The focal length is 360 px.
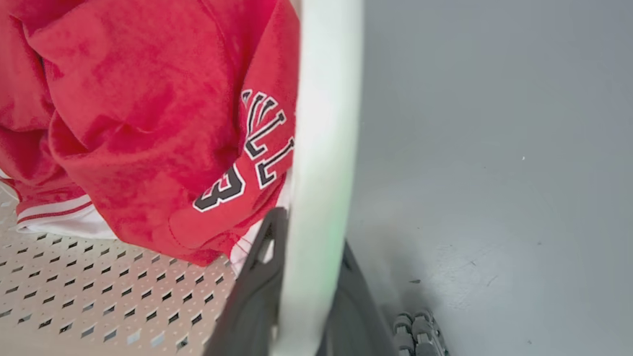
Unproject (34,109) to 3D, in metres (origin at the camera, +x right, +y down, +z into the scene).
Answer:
(-0.179, -0.044, 0.214)

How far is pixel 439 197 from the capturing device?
351 mm

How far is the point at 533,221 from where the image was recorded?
1.126 ft

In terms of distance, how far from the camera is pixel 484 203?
346 millimetres

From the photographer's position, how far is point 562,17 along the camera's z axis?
0.30 meters

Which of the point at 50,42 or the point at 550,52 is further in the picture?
the point at 550,52

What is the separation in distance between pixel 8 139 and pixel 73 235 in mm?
77

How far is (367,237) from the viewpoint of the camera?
37.4cm

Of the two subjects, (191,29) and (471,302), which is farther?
(471,302)

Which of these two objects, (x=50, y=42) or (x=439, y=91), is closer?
(x=50, y=42)

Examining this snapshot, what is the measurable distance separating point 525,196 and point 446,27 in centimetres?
16.8

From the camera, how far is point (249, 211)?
0.612ft

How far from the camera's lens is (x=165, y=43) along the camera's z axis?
0.621 feet

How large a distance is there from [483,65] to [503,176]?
101 mm

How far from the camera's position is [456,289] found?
37.5 centimetres

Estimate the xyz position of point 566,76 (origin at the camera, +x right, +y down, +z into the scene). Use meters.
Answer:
(0.206, -0.084, 0.308)

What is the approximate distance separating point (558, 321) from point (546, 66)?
25.2cm

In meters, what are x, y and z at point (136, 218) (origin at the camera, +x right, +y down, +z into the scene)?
(-0.113, 0.025, 0.215)

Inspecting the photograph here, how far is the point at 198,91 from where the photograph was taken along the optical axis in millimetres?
195

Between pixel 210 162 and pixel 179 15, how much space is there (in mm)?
80

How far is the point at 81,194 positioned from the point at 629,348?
527 millimetres
